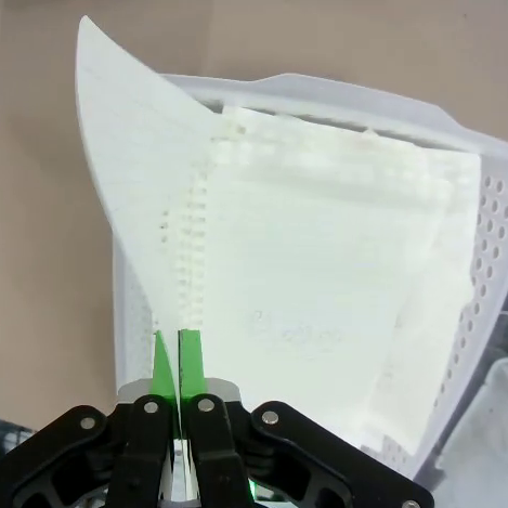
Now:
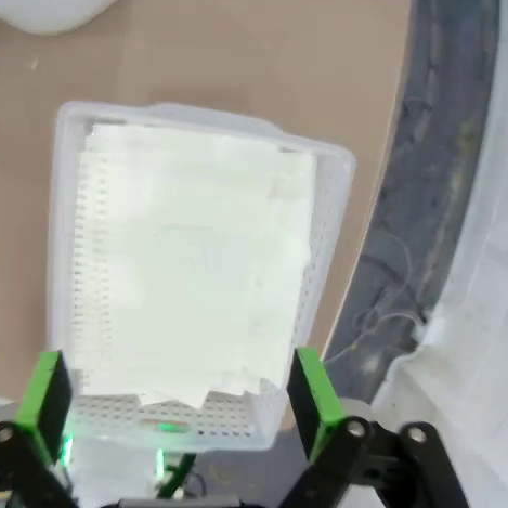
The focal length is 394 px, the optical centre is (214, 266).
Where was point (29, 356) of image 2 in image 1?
[99, 399]
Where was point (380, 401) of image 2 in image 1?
[478, 406]
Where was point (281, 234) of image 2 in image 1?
[435, 262]
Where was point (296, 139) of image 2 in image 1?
[469, 130]
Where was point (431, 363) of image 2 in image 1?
out of view
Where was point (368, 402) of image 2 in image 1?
[464, 406]
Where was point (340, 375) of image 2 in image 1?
hidden
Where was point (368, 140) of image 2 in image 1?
out of view
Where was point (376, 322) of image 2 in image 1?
hidden
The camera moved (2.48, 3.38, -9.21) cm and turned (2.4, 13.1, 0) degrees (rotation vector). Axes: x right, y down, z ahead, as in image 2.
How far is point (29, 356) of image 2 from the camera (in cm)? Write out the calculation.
Match in image 1: (99, 399)
Lens distortion: too large to triangulate
Depth ≈ 37.6 cm
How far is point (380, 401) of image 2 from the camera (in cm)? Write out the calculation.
Match in image 1: (478, 406)
Lens distortion: too large to triangulate
Depth ≈ 155.1 cm
